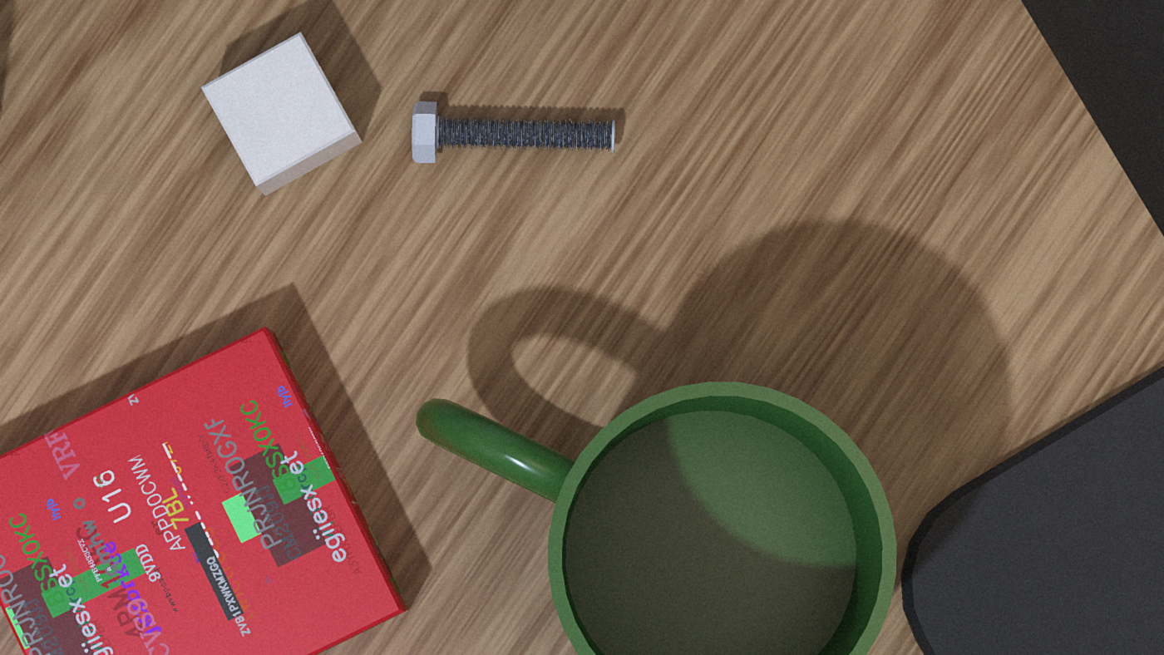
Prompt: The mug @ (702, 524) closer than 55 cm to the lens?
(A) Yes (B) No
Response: B

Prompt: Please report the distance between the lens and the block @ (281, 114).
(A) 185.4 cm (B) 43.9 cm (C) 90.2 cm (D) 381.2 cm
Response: C

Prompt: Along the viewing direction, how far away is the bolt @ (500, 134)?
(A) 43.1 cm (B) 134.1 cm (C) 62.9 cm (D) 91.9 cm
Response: D

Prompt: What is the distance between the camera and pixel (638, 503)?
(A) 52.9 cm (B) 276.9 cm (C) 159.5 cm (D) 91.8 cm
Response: D

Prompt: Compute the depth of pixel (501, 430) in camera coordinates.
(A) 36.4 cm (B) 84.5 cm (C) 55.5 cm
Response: B

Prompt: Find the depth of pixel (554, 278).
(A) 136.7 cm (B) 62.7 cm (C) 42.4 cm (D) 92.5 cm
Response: D

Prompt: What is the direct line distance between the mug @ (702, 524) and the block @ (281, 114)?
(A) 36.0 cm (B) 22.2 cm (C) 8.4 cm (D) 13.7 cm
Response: D

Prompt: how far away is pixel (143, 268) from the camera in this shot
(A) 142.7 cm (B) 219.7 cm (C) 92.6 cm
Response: C

